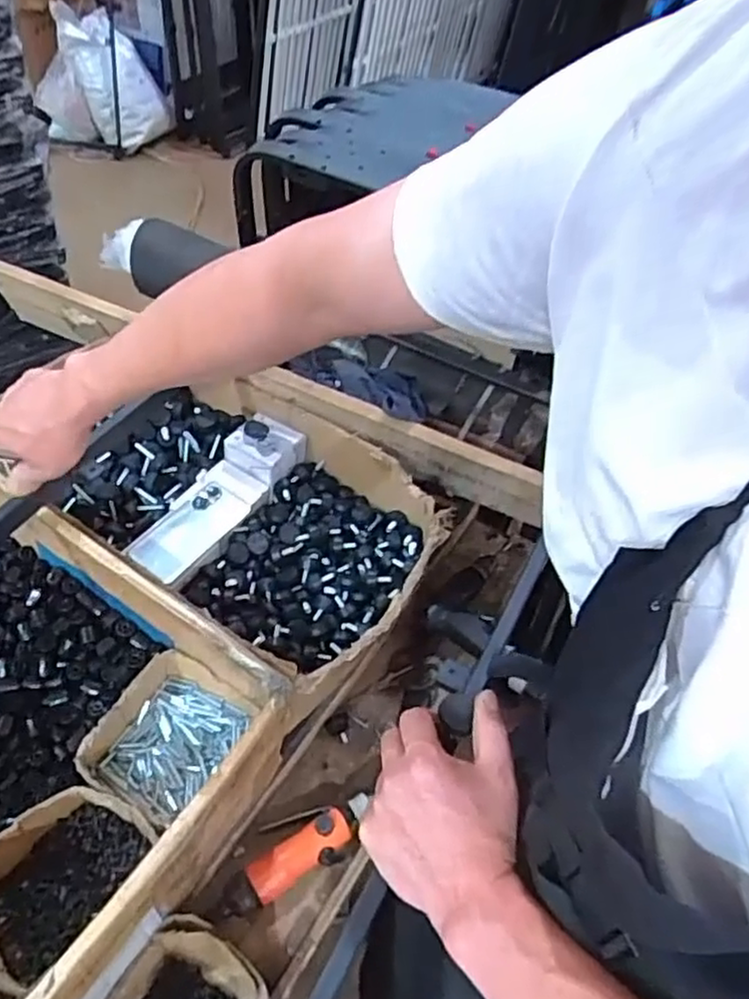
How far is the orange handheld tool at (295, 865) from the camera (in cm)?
71.4
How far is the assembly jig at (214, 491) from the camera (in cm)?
89.0
